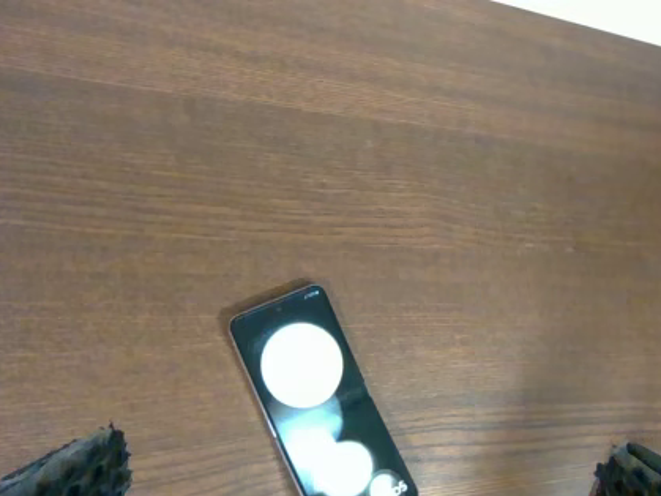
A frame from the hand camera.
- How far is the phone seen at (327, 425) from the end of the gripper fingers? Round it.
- 10 in
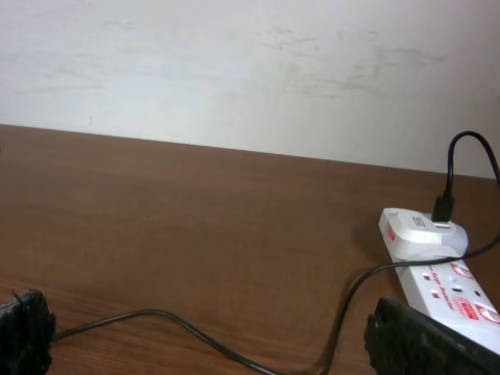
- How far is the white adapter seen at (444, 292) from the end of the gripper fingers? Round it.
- 12 in
